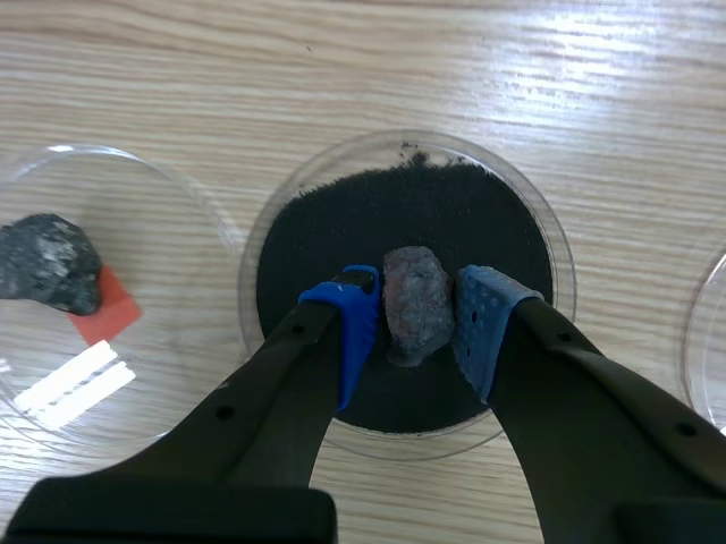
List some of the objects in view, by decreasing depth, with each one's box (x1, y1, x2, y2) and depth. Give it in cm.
- red paper square: [68, 265, 142, 346]; 14.3 cm
- clear petri dish: [0, 144, 242, 458]; 14.0 cm
- dark gray rock: [383, 247, 455, 366]; 13.6 cm
- clear petri dish: [239, 130, 576, 461]; 13.4 cm
- black powder: [256, 154, 552, 434]; 13.4 cm
- dark gray rock: [0, 214, 101, 315]; 12.2 cm

